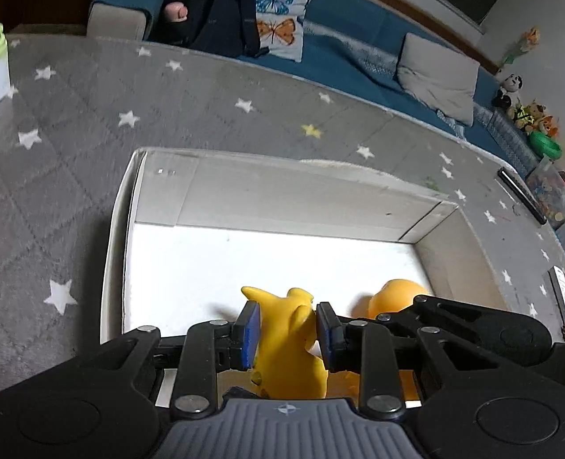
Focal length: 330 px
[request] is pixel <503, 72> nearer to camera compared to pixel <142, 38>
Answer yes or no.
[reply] No
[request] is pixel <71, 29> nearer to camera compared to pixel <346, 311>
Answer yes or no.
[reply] No
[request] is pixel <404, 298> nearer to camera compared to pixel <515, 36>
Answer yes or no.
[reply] Yes
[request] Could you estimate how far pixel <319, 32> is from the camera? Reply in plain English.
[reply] In this image, the depth of pixel <319, 32> is roughly 1.55 metres.
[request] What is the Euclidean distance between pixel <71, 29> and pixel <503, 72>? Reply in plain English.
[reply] The straight-line distance between pixel <71, 29> and pixel <503, 72> is 3.18 metres.
